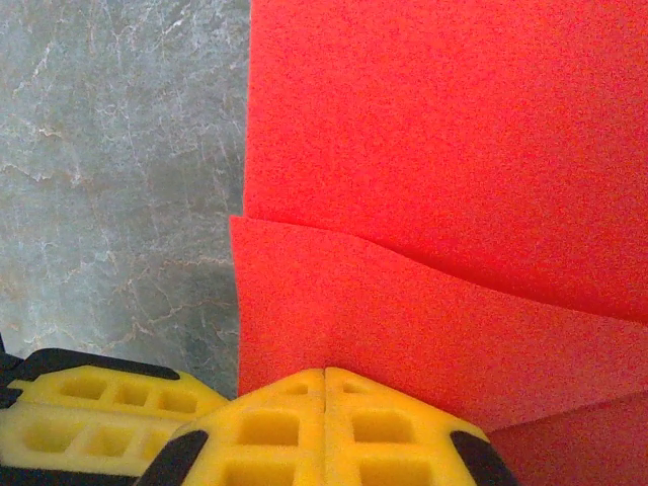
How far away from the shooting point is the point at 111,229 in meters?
0.150

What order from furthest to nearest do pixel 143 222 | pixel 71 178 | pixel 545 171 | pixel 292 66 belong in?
pixel 71 178 > pixel 143 222 > pixel 292 66 > pixel 545 171

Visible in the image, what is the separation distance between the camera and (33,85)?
0.175m

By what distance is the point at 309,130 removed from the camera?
0.282ft

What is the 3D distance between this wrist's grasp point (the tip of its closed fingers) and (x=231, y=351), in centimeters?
3.7

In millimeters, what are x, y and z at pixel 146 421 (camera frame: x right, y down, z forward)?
(-43, 43, 93)

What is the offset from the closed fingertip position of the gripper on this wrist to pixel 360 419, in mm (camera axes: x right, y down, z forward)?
(5, -3, -24)

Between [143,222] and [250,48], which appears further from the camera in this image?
[143,222]

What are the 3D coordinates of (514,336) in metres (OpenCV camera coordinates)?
(0.031, 0.016, 0.065)

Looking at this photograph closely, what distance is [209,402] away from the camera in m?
0.109

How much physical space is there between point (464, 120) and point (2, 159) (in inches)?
10.00

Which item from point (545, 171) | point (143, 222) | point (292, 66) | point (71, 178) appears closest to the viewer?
point (545, 171)

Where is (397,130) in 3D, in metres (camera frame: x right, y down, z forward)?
(0.013, -0.021, 0.074)

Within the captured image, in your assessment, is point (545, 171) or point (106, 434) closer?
point (545, 171)

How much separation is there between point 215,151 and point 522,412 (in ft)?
0.302

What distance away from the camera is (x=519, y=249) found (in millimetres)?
64

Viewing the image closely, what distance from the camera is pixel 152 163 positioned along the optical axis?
0.126 meters

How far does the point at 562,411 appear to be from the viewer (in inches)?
2.48

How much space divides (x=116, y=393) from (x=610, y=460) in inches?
4.21

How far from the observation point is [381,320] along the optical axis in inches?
3.19

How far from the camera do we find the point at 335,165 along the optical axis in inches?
3.27

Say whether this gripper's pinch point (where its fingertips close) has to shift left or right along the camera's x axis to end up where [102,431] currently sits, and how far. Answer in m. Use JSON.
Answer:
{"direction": "left", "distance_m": 0.051}

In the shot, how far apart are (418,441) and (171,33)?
118 millimetres

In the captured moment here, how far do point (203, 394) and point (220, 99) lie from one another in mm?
81

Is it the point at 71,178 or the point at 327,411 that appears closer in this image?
the point at 327,411

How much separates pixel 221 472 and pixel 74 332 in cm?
17.2

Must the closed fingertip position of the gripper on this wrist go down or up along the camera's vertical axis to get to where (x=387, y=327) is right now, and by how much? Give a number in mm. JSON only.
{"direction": "up", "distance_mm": 17}
